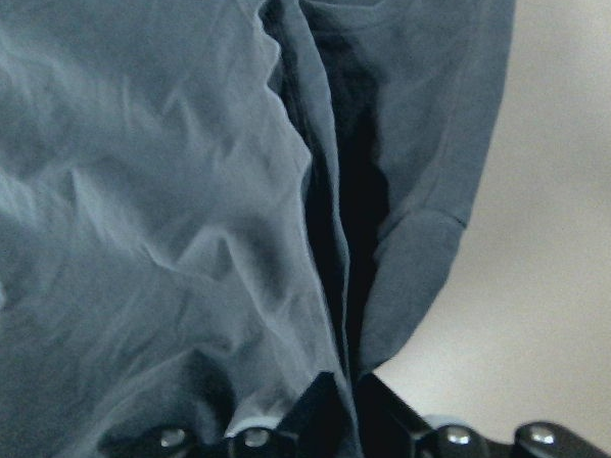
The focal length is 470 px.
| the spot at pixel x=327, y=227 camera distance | 0.171 meters |
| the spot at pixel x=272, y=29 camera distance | 0.199 meters |
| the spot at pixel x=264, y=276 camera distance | 0.182 meters |
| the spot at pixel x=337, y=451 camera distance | 0.126 meters |
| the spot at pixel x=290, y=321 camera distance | 0.170 meters |
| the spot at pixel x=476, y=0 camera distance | 0.194 meters |
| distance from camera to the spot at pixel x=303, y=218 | 0.173 meters |
